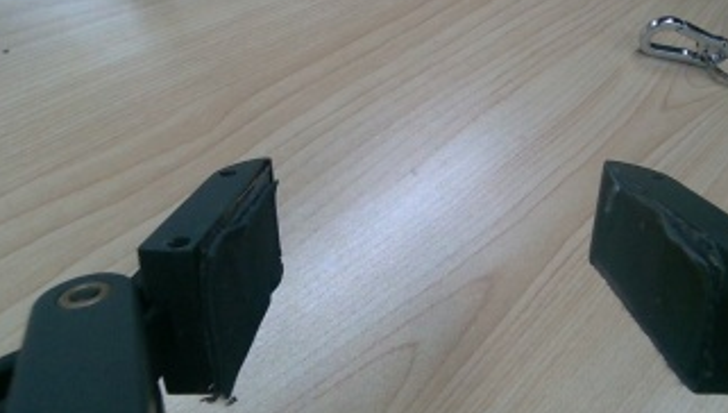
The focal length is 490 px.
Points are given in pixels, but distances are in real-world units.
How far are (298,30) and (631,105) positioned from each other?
0.566ft

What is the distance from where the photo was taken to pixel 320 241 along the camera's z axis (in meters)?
0.189

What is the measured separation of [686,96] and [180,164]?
0.249m

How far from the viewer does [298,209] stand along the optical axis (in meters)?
0.195

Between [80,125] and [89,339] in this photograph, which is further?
[80,125]

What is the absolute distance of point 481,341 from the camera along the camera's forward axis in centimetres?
17.1

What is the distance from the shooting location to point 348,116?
0.222 meters

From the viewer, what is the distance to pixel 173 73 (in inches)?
9.01

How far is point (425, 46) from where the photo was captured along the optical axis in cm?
25.0

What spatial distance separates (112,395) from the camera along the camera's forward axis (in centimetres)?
5.7

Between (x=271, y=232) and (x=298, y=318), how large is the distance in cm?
7.9

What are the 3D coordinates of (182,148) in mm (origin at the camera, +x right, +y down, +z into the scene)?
(-73, -24, 207)

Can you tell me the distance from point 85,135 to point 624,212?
20.3cm

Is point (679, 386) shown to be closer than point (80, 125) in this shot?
Yes

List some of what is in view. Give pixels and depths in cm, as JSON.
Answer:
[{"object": "clip", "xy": [692, 48], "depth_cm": 26.5}]

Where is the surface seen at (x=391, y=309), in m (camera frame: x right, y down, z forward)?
(0.010, 0.037, 0.176)

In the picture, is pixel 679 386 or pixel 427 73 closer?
pixel 679 386

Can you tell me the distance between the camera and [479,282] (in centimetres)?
18.3
